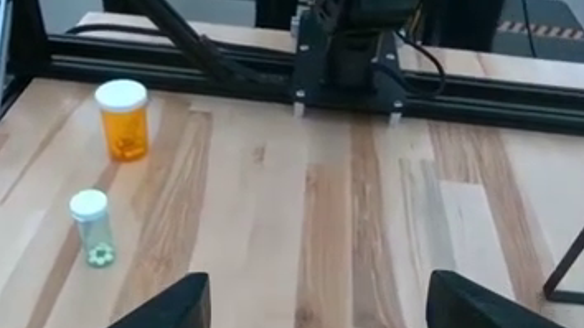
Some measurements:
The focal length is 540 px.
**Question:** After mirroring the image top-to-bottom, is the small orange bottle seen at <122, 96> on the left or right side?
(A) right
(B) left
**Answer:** (B)

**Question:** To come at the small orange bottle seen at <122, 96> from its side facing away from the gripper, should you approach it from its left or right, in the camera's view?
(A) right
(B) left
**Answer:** (B)

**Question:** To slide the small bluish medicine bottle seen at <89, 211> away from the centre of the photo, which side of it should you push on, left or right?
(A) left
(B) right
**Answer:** (B)

